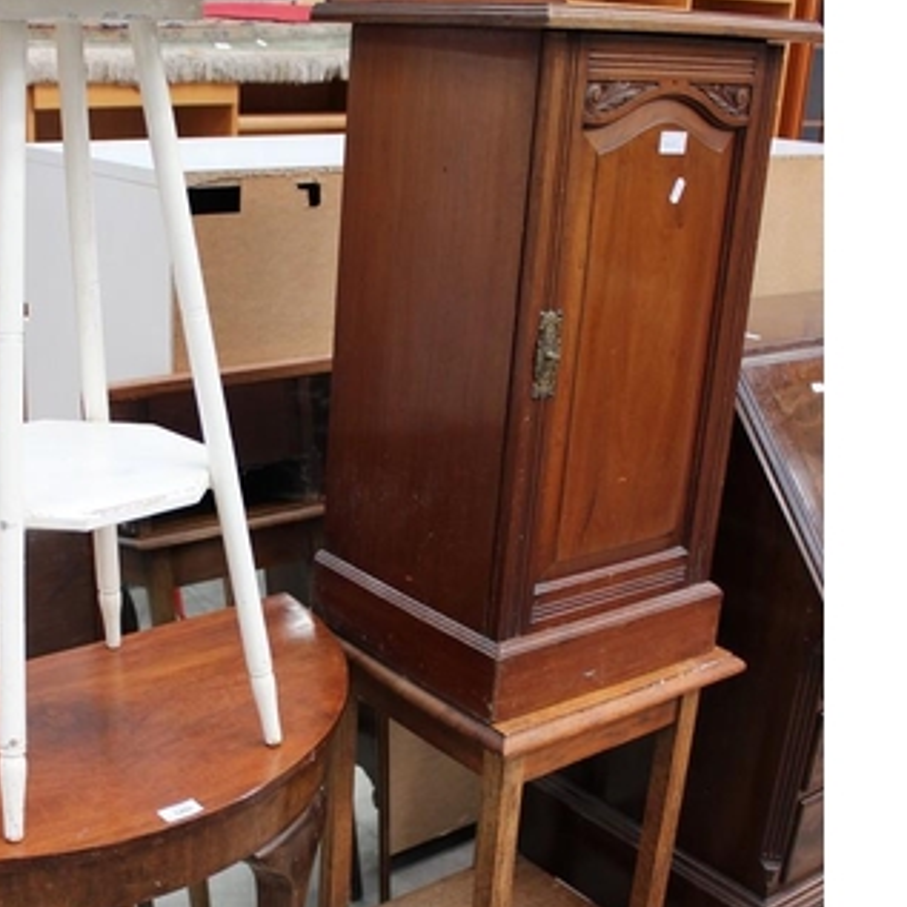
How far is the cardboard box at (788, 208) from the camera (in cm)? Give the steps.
Edges: (789, 140), (787, 294)
Physical size ≈ 30.8 cm
Size in the image = √((789 - 787)² + (294 - 140)²) = 154 px
Focal length ≈ 1320 px
Distance = focal length · physical size / size in the image = 1320 · 30.8 / 154 = 264.0 cm
